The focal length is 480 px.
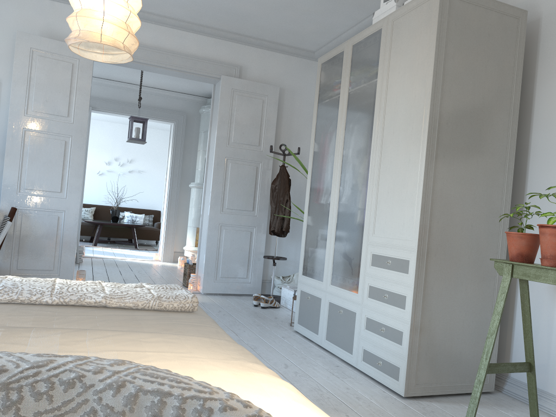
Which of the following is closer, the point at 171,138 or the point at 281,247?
the point at 281,247

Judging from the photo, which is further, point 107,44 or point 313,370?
point 313,370

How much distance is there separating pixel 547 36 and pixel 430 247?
4.65 feet

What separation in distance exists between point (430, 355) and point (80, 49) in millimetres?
2405

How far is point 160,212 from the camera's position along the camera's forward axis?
11887mm

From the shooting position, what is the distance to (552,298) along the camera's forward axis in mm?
2577

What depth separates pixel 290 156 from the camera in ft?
18.1

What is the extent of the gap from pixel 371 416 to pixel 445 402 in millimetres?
516

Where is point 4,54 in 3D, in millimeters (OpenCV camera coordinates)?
(-2530, -1503, 4446)

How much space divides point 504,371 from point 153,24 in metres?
4.46

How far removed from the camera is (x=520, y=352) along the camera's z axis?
273cm

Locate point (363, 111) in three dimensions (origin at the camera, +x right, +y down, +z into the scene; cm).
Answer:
(100, -124, 565)

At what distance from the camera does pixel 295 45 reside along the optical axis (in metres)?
5.37

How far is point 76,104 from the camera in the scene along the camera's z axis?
460cm

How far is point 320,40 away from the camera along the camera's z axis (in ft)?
16.9

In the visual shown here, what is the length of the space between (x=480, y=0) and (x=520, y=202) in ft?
3.79

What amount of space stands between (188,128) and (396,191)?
5969 millimetres

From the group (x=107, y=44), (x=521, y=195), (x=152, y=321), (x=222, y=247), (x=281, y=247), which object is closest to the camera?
(x=152, y=321)

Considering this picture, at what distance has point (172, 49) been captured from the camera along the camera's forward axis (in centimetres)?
501

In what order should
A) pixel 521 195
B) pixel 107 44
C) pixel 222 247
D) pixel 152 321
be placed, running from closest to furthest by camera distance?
pixel 152 321, pixel 107 44, pixel 521 195, pixel 222 247

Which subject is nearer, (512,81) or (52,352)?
(52,352)

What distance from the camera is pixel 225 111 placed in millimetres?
5143

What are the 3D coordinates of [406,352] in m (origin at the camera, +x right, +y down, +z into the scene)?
(0.67, 0.70, 2.51)
